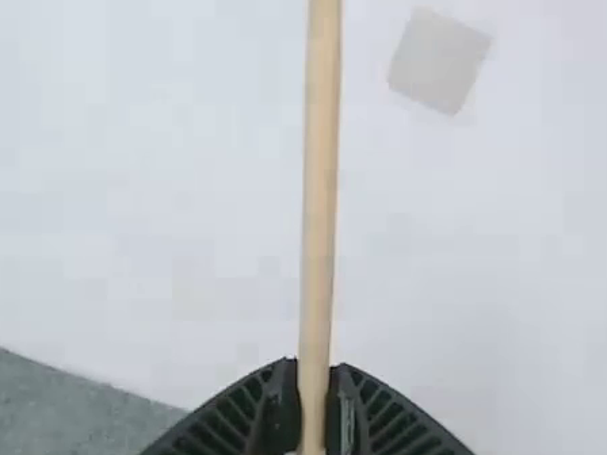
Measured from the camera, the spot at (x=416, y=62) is 430 mm away.
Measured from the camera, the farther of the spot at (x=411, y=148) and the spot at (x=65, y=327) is the spot at (x=65, y=327).
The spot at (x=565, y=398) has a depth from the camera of 524 mm.
